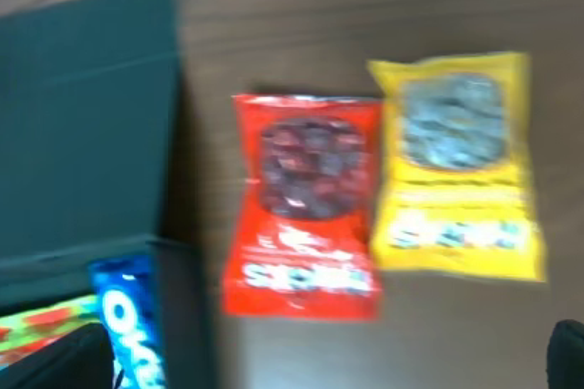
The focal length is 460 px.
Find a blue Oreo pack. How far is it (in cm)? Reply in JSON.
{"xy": [120, 275], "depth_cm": 32.2}
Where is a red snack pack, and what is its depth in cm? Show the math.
Pixel: (301, 275)
Opposite edges: (300, 316), (311, 97)
Size in the image = sqrt((311 - 300)**2 + (316 - 97)**2) = 219 px
Real size ~ 16.2 cm
Distance from the camera = focal length * real size / size in the image = 460 * 16.2 / 219 = 34.0 cm
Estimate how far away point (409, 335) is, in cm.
33.5
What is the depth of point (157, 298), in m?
0.283
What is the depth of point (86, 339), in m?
0.086
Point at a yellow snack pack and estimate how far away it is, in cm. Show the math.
Pixel: (456, 227)
Opposite edges: (449, 58), (459, 274)
Size in the image = sqrt((459 - 449)**2 + (274 - 58)**2) = 216 px
Real size ~ 16.0 cm
Distance from the camera = focal length * real size / size in the image = 460 * 16.0 / 216 = 34.1 cm
